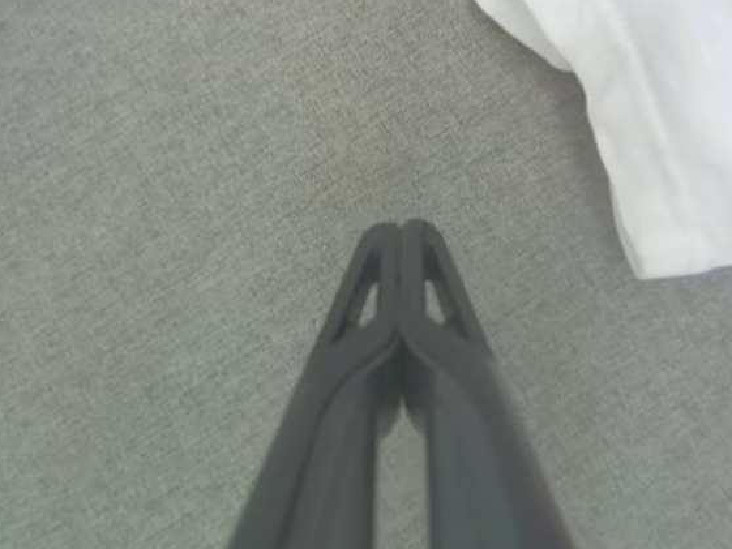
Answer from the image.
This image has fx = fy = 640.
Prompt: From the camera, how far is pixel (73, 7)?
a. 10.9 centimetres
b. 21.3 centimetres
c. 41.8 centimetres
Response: b. 21.3 centimetres

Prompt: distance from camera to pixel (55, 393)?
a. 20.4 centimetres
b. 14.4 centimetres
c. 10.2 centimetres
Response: a. 20.4 centimetres

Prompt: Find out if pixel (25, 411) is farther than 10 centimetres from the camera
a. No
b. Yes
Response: b. Yes

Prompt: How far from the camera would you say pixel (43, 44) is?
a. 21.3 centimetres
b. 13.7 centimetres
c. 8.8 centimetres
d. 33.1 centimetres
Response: a. 21.3 centimetres

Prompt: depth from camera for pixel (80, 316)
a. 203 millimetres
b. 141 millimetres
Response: a. 203 millimetres

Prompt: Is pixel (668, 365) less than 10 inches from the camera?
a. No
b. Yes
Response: b. Yes

